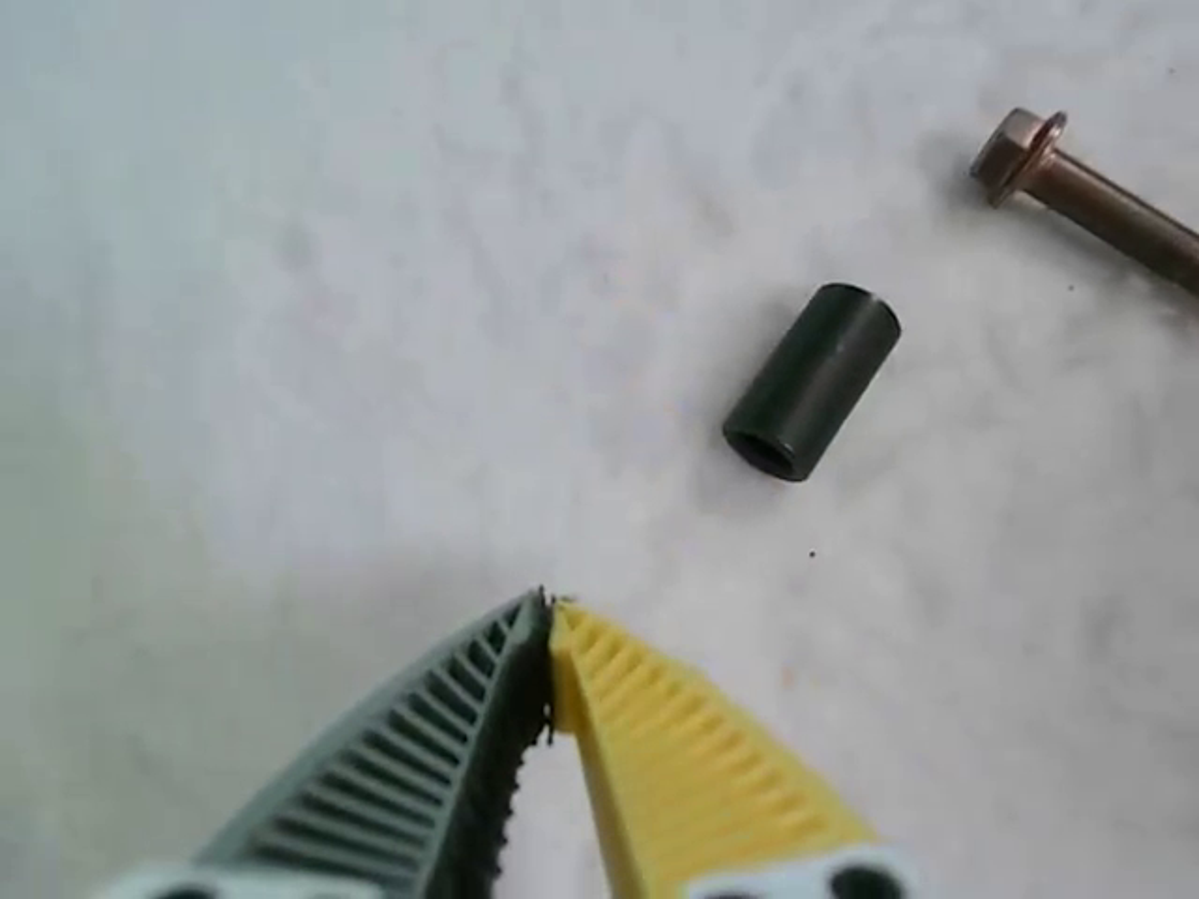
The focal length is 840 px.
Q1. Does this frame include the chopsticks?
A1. Nope.

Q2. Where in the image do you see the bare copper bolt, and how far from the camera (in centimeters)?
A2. (x=1096, y=188), 17.3 cm

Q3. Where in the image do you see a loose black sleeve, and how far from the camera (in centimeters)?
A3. (x=812, y=381), 15.5 cm

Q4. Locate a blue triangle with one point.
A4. No blue triangle in view, so I can't say.

